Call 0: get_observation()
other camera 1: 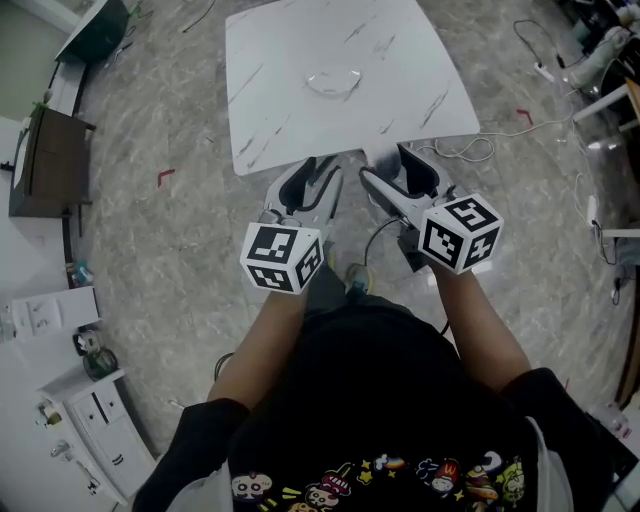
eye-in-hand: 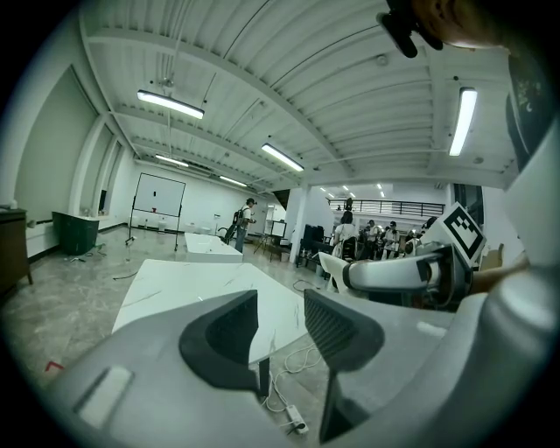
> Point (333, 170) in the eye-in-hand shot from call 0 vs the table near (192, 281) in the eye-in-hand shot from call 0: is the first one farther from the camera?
yes
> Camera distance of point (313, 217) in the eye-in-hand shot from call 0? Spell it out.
four hundred seventy-three centimetres
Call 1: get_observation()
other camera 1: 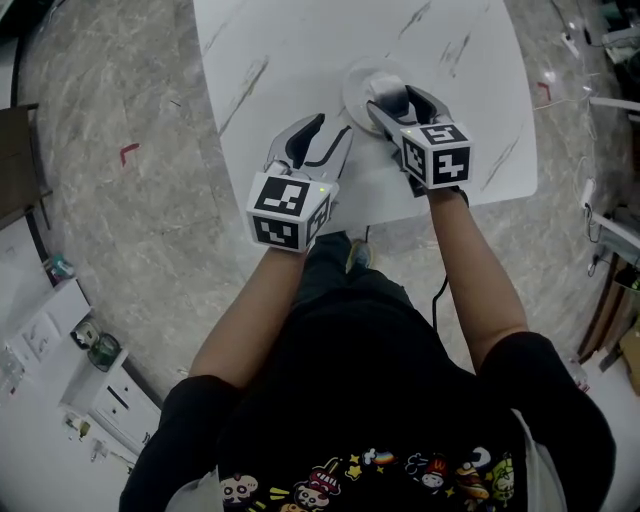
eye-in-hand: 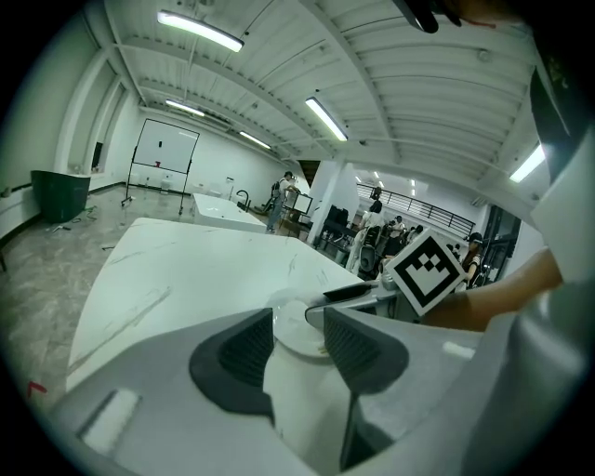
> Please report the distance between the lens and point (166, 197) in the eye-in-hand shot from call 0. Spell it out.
two hundred sixty-nine centimetres
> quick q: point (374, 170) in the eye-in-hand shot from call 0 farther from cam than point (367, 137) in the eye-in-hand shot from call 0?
yes
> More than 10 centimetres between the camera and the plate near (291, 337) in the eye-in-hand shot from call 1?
yes
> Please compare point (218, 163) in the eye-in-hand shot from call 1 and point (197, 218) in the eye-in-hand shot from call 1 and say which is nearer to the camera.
point (197, 218) in the eye-in-hand shot from call 1
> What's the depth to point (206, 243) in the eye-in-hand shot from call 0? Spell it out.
two hundred twenty-four centimetres
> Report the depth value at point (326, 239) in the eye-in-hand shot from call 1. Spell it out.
three hundred sixty-seven centimetres
